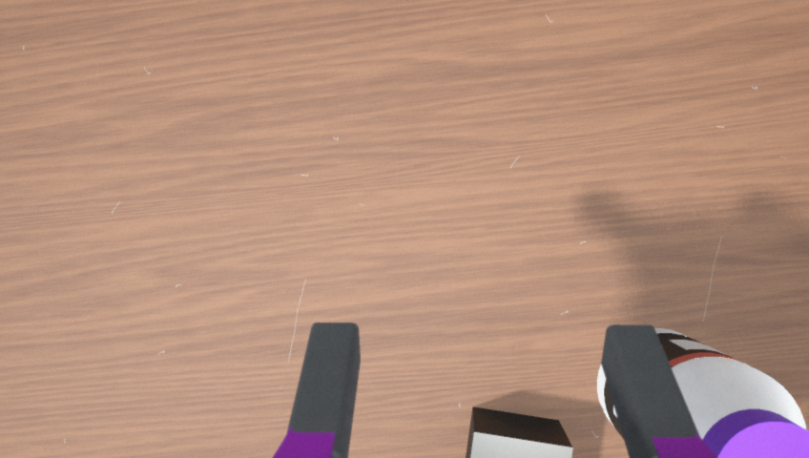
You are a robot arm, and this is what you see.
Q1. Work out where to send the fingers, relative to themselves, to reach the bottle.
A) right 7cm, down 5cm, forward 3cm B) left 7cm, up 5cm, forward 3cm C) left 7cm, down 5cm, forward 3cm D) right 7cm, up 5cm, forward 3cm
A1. A) right 7cm, down 5cm, forward 3cm

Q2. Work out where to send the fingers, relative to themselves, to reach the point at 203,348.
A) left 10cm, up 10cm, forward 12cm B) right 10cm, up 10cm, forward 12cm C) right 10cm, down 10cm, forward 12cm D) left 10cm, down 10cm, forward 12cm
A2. D) left 10cm, down 10cm, forward 12cm

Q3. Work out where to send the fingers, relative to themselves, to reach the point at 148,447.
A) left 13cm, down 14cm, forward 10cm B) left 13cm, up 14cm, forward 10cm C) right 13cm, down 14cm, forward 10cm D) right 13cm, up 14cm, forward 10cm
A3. A) left 13cm, down 14cm, forward 10cm

